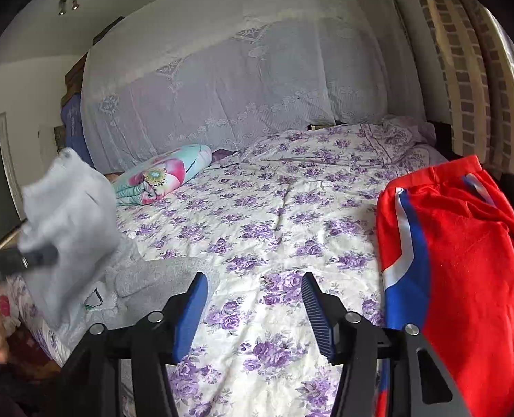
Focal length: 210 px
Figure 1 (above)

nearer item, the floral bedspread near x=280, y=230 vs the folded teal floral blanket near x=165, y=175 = The floral bedspread.
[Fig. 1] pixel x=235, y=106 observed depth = 0.874 m.
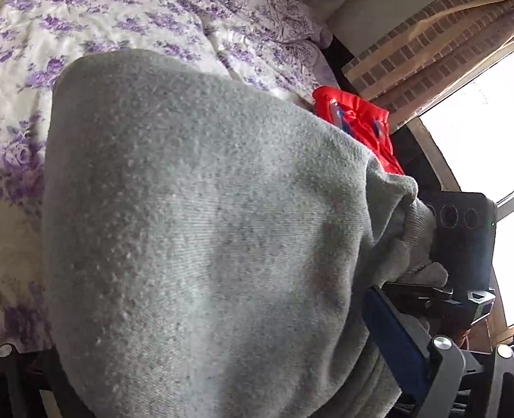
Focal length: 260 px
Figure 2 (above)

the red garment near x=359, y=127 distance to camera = 0.503 m.
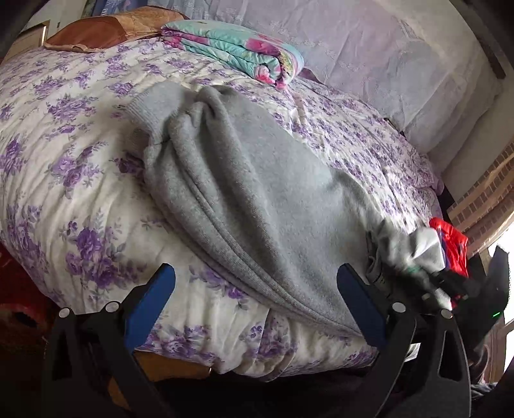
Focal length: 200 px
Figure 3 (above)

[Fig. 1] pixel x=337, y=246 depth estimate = 0.308 m.
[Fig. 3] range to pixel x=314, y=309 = 0.132 m.
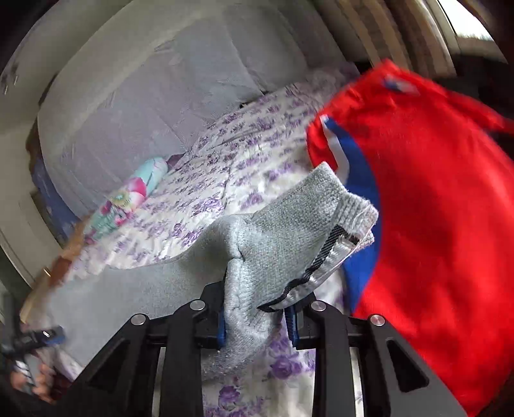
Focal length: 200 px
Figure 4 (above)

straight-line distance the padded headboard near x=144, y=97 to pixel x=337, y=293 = 1.089 m.
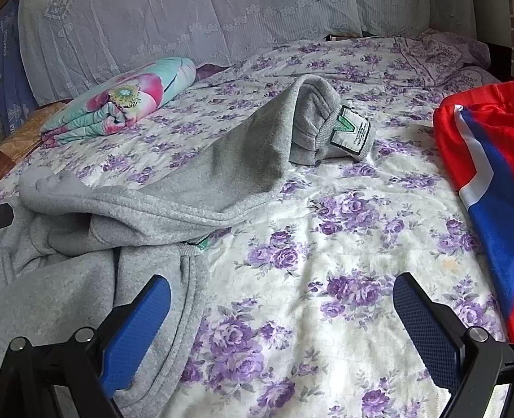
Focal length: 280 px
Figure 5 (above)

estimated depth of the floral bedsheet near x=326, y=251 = 0.222 m.
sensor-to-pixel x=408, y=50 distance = 0.642 m.
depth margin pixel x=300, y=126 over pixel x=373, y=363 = 0.170 m.
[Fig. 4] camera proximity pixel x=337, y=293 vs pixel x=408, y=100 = Pixel x=337, y=293.
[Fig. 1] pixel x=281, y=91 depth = 0.769 m.
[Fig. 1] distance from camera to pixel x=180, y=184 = 0.778 m.
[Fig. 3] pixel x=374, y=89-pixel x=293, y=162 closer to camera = Pixel x=293, y=162.
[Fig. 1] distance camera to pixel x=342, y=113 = 0.743 m.
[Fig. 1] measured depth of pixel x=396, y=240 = 0.249 m.
